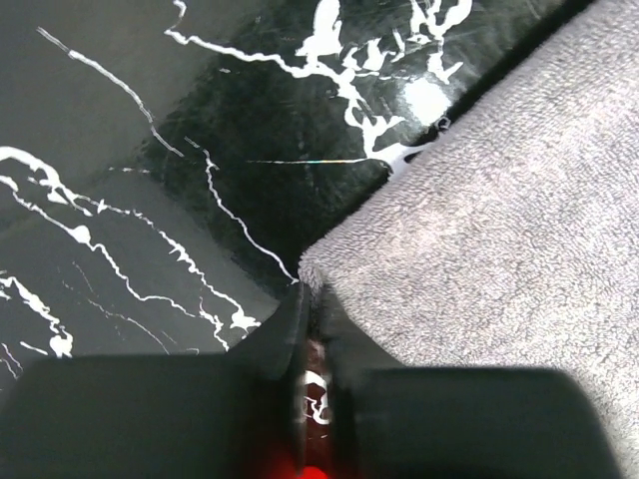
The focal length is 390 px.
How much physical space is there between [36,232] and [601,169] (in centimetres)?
20.6

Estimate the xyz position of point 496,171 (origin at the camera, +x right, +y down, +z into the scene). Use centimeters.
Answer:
(6.1, -2.5, 13.5)

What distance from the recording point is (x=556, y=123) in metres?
0.13

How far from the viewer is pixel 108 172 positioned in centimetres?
13.5

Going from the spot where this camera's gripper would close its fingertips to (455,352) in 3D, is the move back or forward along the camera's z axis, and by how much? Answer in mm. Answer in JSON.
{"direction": "forward", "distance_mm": 19}

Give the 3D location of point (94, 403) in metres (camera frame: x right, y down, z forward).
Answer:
(-0.018, 0.013, 0.031)

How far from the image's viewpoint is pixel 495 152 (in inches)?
5.19

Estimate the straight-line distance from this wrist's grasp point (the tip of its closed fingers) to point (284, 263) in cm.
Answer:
1.7

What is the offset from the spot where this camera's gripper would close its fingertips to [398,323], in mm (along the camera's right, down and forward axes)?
(34, 14, 13)

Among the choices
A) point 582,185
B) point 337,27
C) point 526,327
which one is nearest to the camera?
point 337,27

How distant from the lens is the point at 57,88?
0.12 meters

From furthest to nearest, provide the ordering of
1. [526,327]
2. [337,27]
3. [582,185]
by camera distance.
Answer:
[526,327], [582,185], [337,27]

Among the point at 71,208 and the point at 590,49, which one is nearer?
the point at 590,49

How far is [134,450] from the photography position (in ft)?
0.10

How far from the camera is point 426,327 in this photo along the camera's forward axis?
0.535ft

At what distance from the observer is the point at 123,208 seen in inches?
5.51

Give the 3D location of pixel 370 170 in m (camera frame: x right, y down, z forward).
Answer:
(0.017, -0.025, 0.134)

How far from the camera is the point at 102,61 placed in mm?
120

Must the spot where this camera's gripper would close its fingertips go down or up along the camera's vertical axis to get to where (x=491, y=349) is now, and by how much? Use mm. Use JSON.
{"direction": "down", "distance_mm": 27}

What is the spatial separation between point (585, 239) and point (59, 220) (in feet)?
0.65

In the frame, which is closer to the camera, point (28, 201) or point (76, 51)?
point (76, 51)

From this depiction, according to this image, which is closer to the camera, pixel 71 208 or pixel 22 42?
pixel 22 42

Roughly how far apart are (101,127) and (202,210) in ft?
0.14

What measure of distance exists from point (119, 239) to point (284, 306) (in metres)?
0.07

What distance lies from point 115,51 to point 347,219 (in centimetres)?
9.2

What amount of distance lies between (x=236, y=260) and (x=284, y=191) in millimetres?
34

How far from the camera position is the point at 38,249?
0.15 meters
